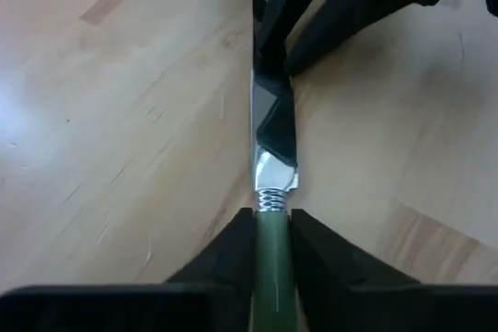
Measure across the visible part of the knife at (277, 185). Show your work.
True size ≈ 1.4 cm
Endpoints: (252, 186), (297, 185)
Size in the image = √((297 - 252)² + (186 - 185)²) = 45 px
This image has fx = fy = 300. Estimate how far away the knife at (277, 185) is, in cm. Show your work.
Depth = focal length × true size / size in the image = 300 × 1.4 / 45 = 9.3 cm
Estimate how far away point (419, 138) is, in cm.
10.6
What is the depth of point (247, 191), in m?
0.098
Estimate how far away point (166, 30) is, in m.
0.127
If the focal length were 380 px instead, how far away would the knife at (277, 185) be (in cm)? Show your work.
Depth = focal length × true size / size in the image = 380 × 1.4 / 45 = 11.8 cm
